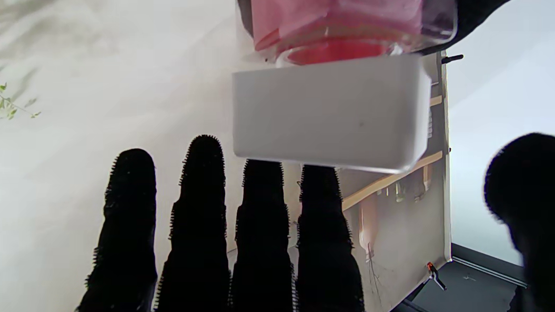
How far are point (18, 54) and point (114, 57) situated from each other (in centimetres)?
14.0

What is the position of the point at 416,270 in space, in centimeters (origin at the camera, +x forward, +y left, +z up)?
(110.7, -52.1, -43.0)

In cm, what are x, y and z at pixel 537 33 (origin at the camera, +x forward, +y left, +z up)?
(155.5, -136.3, 64.0)

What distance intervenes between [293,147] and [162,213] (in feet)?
1.883

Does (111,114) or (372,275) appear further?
(372,275)

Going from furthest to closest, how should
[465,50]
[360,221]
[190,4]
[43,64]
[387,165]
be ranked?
[465,50], [360,221], [190,4], [43,64], [387,165]

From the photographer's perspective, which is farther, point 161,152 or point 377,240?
point 377,240

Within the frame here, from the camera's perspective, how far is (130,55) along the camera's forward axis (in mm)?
523

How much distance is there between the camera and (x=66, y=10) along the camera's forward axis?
1.508 feet

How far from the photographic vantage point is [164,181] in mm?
583

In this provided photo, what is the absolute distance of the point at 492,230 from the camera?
2432mm

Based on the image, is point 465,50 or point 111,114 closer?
point 111,114

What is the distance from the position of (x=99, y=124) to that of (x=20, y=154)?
12.9 cm

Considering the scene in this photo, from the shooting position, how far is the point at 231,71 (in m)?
0.631

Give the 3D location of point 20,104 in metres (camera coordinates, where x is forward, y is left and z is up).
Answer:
(0.445, 0.422, 0.084)

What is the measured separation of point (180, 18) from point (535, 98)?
1.952 metres

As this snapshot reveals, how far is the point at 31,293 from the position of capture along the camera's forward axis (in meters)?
0.482

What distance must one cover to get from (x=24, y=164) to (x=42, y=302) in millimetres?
253

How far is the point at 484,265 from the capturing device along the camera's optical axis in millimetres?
2869

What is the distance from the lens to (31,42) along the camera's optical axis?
44.0 centimetres

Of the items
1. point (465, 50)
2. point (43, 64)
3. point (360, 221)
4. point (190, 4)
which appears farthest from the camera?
point (465, 50)

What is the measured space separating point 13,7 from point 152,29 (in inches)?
8.29

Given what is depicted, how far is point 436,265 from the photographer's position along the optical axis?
3.880 ft
